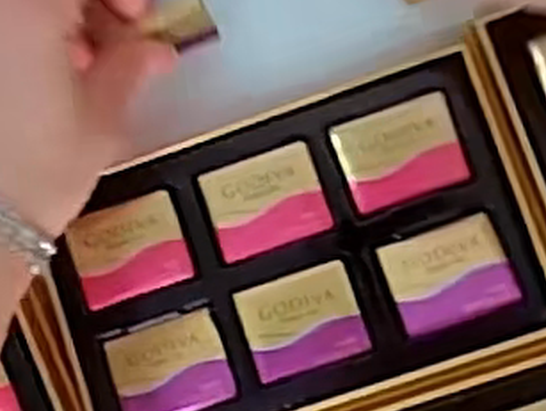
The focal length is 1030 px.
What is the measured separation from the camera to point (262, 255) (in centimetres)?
35.5

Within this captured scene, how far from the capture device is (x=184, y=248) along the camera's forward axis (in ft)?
1.18

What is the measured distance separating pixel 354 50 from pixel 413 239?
3.47 inches

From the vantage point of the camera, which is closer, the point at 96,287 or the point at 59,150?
the point at 59,150

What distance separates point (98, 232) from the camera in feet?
1.19

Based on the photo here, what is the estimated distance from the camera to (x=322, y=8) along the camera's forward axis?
0.40 meters

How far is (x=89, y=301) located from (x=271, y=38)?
0.12m

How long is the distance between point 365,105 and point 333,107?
11mm

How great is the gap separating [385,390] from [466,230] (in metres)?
0.06

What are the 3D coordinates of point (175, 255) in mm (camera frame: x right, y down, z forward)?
(-34, 17, 357)

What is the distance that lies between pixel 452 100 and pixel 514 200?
0.128ft

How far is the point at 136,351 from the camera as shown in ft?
1.18

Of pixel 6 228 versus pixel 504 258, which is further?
pixel 504 258

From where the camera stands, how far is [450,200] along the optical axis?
351 millimetres

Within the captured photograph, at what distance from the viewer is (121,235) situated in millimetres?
360

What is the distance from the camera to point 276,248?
13.97 inches

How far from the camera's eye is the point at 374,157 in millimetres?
352

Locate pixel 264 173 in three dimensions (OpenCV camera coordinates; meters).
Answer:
(-0.003, -0.011, 0.354)

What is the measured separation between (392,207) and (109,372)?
0.368 ft

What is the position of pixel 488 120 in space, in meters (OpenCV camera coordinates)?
(0.072, -0.029, 0.350)
